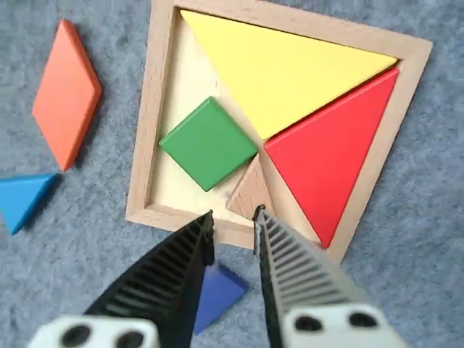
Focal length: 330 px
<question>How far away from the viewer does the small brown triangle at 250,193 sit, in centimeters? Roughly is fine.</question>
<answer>16</answer>
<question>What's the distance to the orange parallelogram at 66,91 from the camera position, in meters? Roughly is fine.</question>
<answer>0.16</answer>
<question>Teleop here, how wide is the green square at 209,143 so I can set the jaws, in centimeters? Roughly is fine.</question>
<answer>4</answer>
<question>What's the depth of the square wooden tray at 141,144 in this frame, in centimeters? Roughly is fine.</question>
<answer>17</answer>
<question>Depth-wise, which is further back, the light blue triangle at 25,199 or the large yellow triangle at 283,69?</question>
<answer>light blue triangle</answer>
